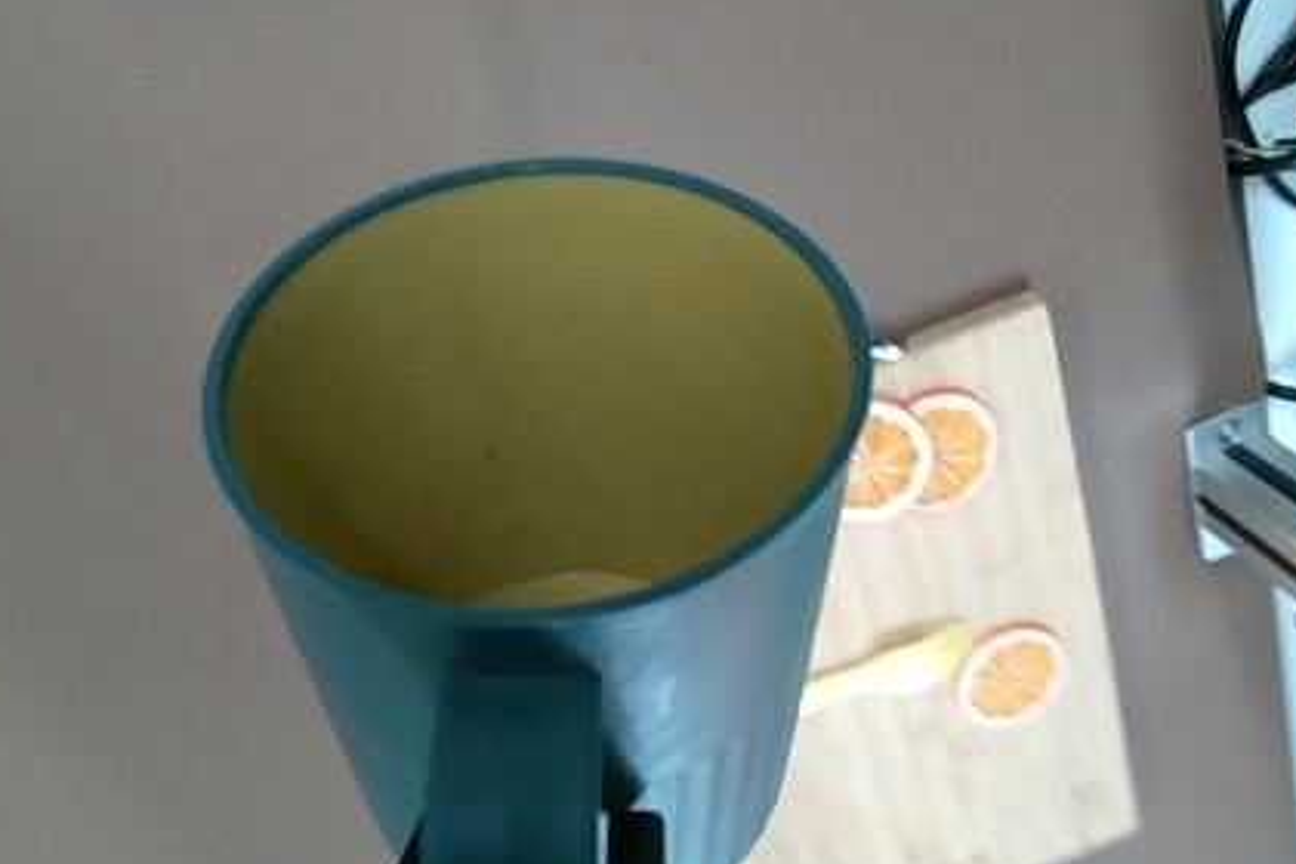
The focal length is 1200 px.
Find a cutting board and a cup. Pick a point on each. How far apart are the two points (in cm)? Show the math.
Cutting board: pixel (921, 806), depth: about 61.8 cm
Cup: pixel (535, 405), depth: about 18.7 cm
Difference in the image plane: about 25.2 cm
Depth difference = 61.8 - 18.7 = 43.1 cm
Straight-line distance = sqrt(difference in the image plane^2 + depth difference^2) = sqrt(25.2^2 + 43.1^2) = 49.9 cm
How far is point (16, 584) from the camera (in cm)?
49.1
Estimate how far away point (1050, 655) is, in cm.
58.4
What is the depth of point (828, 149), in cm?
47.1
